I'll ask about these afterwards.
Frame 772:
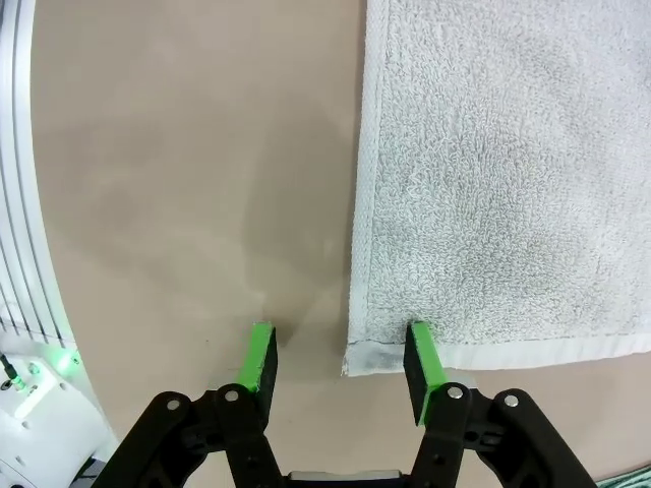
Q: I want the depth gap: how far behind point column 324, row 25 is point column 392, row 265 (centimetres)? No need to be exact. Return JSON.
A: {"result_cm": 3}
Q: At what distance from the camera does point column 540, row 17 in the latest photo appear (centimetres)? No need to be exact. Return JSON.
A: {"result_cm": 10}
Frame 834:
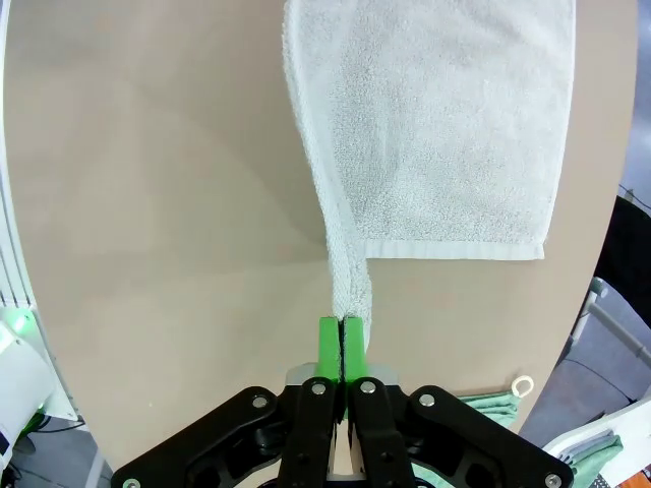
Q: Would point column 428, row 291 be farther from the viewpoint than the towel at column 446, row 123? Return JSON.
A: {"result": true}
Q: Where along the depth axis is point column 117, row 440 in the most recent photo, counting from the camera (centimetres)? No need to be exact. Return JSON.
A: {"result_cm": 36}
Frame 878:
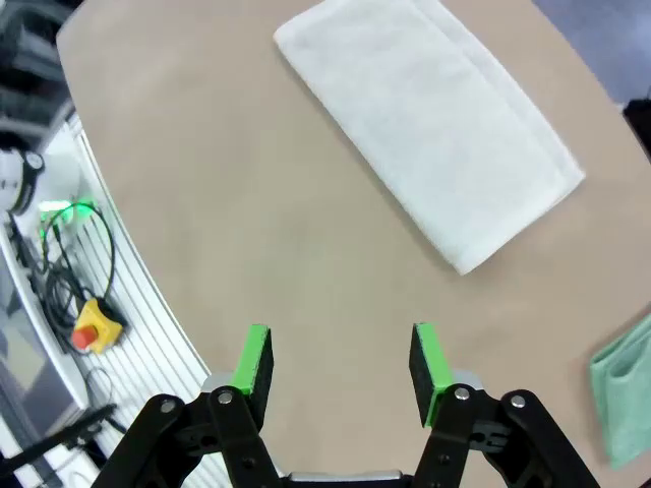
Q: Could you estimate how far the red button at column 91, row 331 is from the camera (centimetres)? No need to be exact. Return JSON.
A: {"result_cm": 55}
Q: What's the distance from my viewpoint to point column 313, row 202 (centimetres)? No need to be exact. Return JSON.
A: {"result_cm": 39}
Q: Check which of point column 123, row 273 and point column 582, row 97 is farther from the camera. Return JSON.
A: {"result": "point column 123, row 273"}
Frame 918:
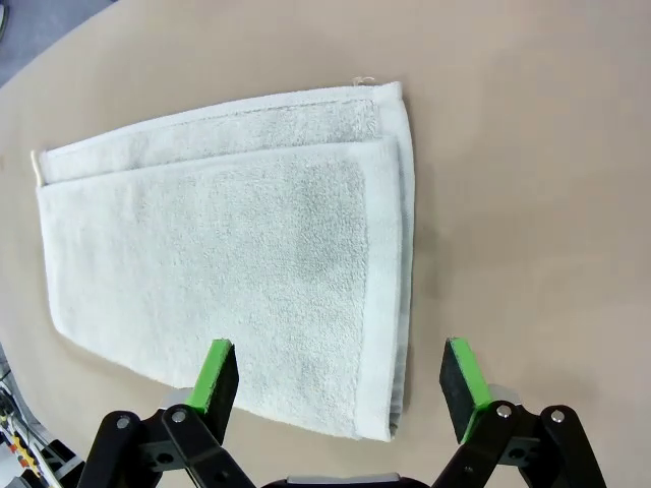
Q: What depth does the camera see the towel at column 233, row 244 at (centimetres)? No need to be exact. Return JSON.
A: {"result_cm": 21}
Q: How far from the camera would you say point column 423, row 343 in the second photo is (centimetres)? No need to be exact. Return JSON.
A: {"result_cm": 34}
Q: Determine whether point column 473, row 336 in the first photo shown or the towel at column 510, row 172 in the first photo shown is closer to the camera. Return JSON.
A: {"result": "towel at column 510, row 172 in the first photo shown"}
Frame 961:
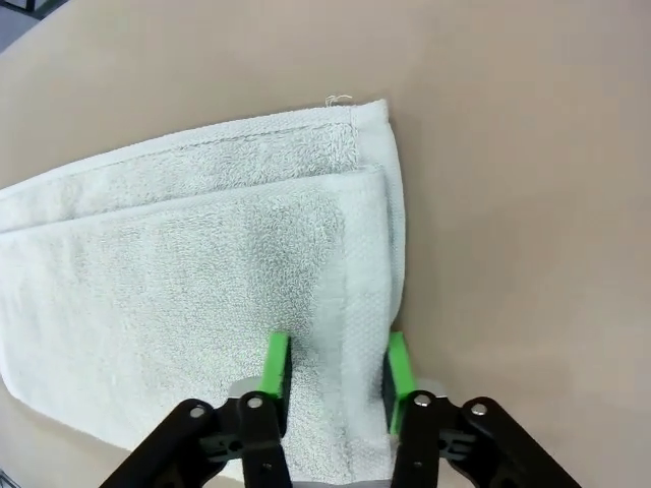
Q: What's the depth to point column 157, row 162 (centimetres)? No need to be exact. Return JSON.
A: {"result_cm": 16}
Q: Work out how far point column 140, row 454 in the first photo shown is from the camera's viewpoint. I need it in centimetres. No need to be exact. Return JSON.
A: {"result_cm": 7}
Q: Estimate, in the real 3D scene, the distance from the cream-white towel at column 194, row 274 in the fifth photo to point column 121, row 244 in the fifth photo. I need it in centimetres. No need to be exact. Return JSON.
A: {"result_cm": 5}
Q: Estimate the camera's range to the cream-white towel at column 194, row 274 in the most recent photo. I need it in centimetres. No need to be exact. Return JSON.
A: {"result_cm": 16}
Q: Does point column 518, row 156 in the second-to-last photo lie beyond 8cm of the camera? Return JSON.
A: {"result": true}
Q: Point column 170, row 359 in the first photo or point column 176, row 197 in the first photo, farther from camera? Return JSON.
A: {"result": "point column 170, row 359 in the first photo"}
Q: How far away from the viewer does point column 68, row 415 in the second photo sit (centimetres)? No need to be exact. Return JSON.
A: {"result_cm": 49}
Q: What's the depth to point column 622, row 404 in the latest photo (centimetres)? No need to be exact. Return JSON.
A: {"result_cm": 13}
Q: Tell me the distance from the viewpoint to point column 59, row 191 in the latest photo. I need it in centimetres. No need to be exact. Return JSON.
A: {"result_cm": 17}
